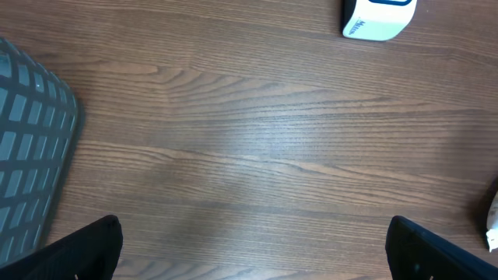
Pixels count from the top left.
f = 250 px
L/R offset to the white scanner at (377, 19) (mm; count right as positive)	186
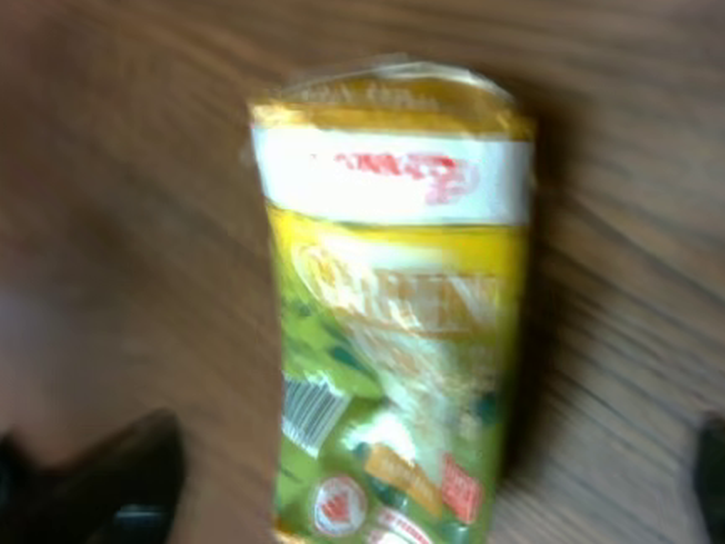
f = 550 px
L/R offset to the packet at (392, 143) (mm; positive means right)	-9
